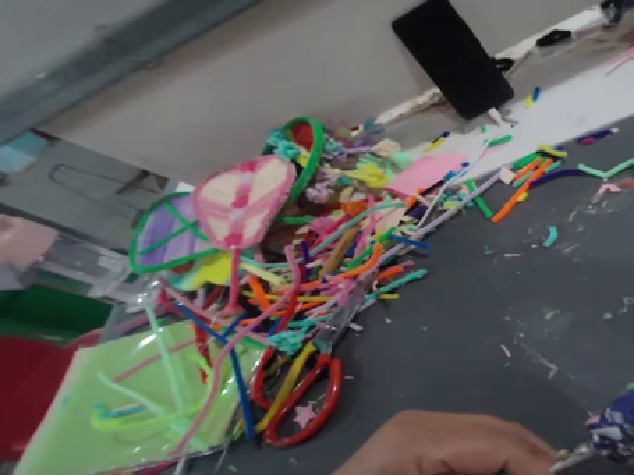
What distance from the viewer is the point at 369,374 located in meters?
0.404

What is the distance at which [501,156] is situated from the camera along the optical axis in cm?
48.5

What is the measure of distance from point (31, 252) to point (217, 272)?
188mm

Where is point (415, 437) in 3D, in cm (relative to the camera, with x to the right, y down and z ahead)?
(3.4, 10.2, 16.4)

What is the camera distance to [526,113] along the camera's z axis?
51.2 cm

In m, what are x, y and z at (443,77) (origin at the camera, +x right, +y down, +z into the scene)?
(0.148, -0.260, 0.551)

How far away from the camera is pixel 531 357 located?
0.300 metres

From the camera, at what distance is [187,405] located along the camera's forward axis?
0.533 m

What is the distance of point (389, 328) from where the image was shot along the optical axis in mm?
426

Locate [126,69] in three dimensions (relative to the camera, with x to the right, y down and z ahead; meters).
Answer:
(-0.168, -0.219, 0.587)

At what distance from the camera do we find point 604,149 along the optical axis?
39.3 centimetres

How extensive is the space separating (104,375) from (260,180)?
376 mm

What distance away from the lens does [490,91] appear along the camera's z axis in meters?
0.535

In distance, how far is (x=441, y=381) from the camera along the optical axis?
344 millimetres
